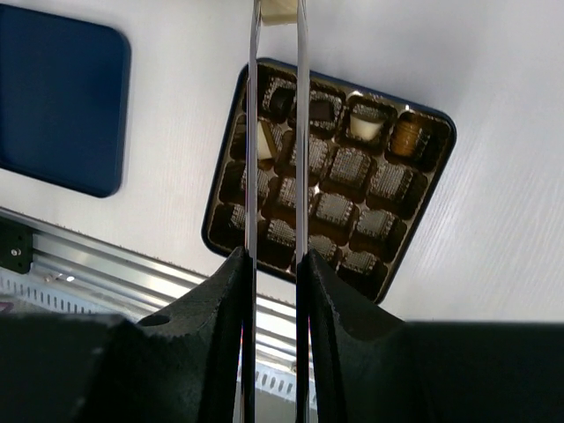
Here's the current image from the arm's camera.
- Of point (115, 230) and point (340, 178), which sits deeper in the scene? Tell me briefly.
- Point (115, 230) is farther.
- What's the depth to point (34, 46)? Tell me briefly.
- It's roughly 37.6 cm from the lens.
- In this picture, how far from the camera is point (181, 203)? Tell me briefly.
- The depth is 39.2 cm.
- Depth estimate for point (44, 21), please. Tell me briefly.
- It's roughly 36.6 cm from the lens.
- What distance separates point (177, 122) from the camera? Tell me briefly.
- It's 36.6 cm away.
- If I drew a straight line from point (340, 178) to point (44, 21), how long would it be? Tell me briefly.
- That's roughly 35.6 cm.
